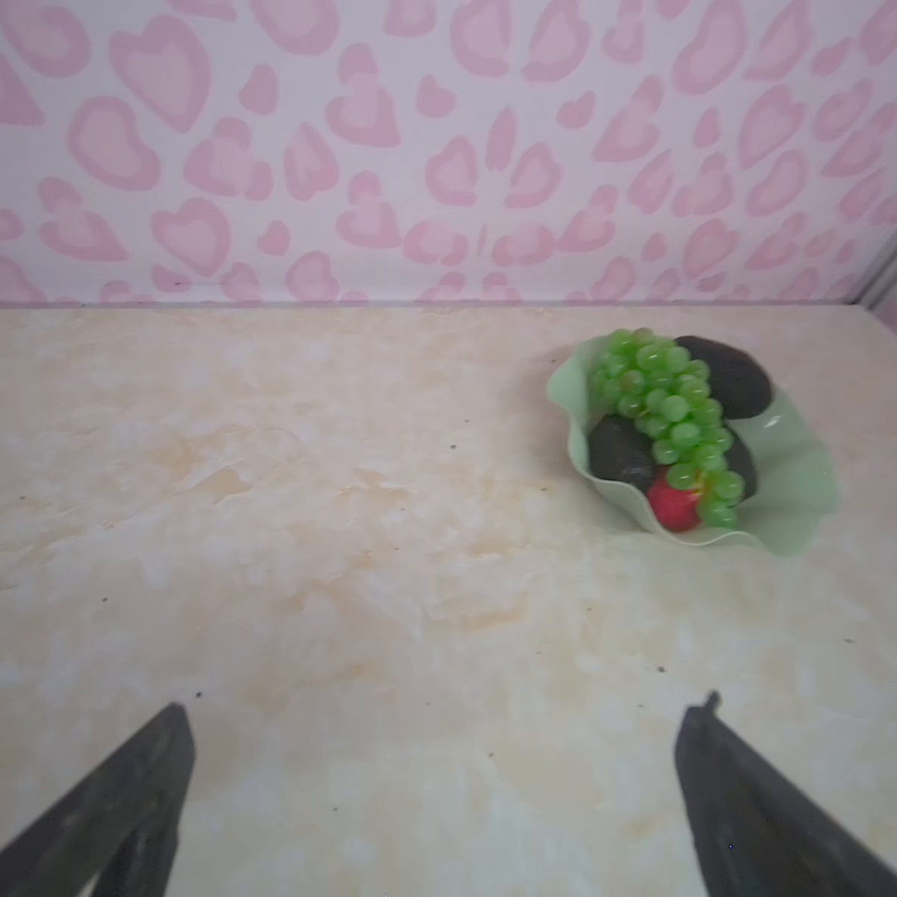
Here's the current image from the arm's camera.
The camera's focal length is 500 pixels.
In the photo, does the fruit bowl near (x=780, y=518) appear to the left of the hand? Write 1 for yes and 0 for no.
0

how far ahead along the gripper direction is the fruit bowl near (x=780, y=518)
10.4 in

